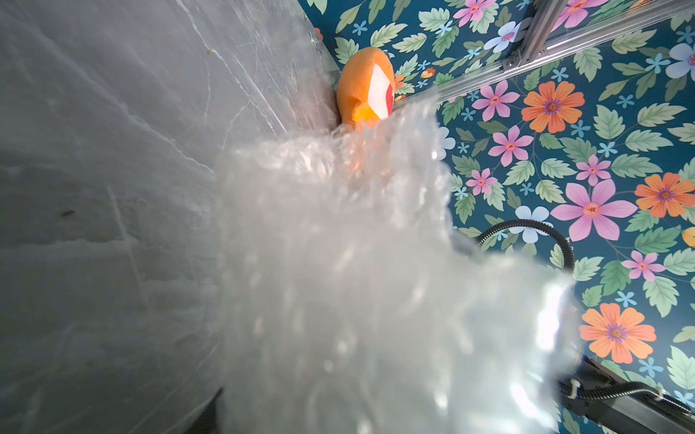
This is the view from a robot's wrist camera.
Estimate depth: the surface at (x=56, y=42).
Answer: approximately 9.2 centimetres
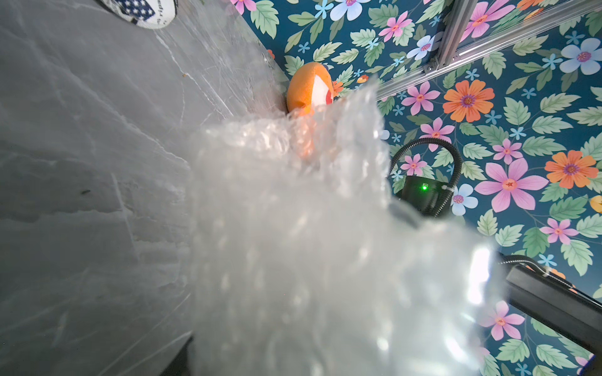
Estimate depth: the surface at (x=89, y=234).
Answer: approximately 10.6 centimetres
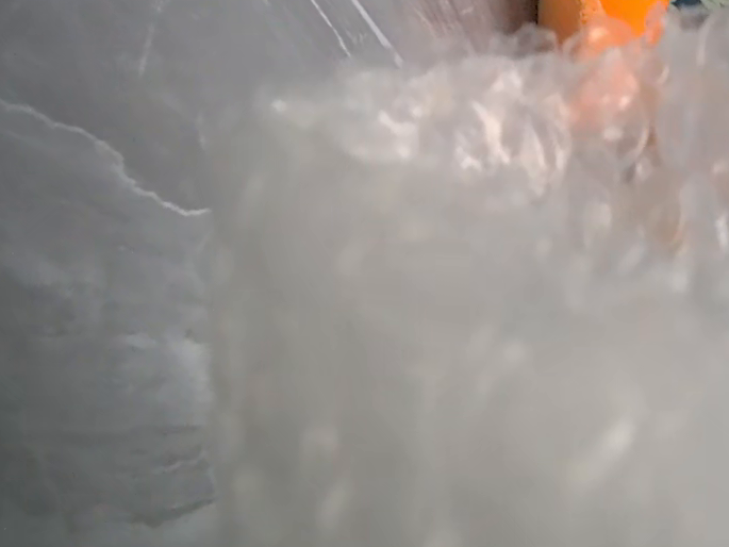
Estimate depth: the surface at (x=44, y=49).
Answer: approximately 14.6 centimetres
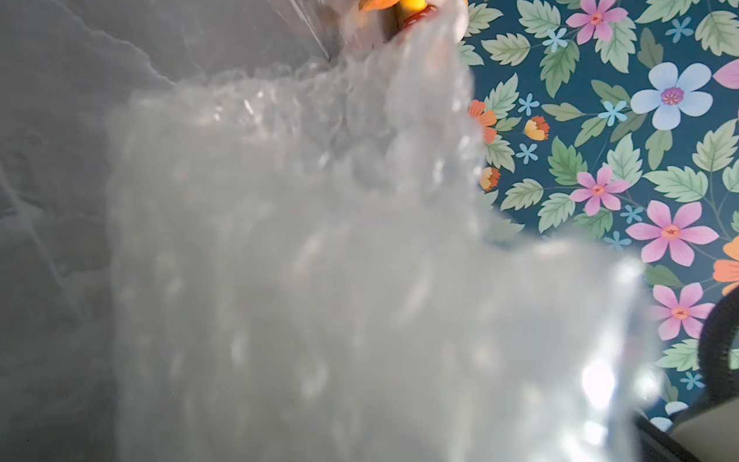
Estimate depth: the surface at (x=49, y=33).
Answer: approximately 8.4 centimetres
